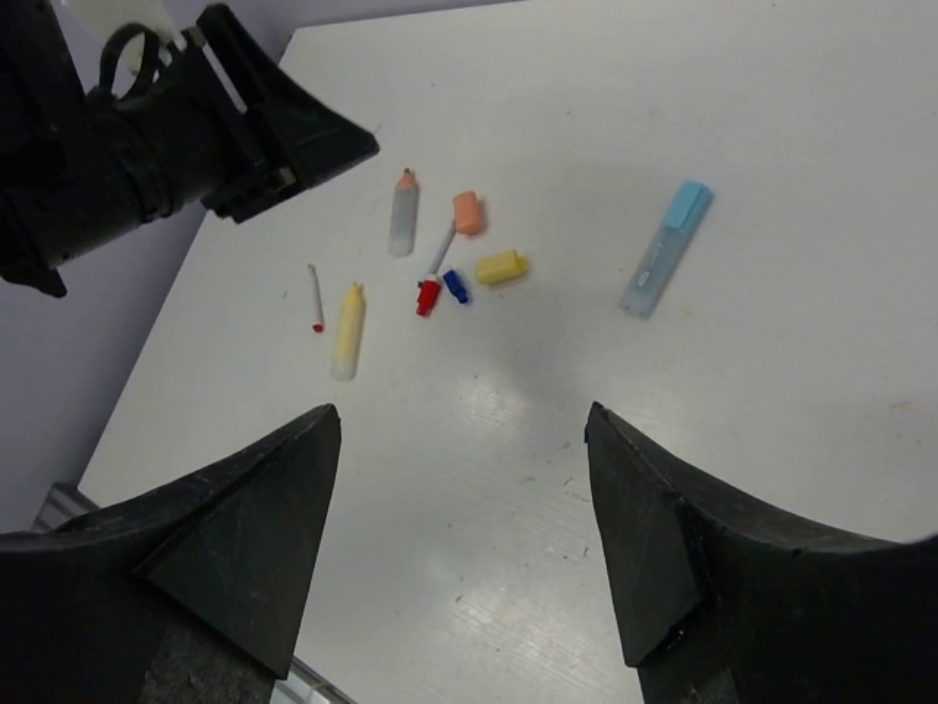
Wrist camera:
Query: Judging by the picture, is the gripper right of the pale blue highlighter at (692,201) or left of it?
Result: left
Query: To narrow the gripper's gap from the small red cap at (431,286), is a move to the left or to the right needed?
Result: left
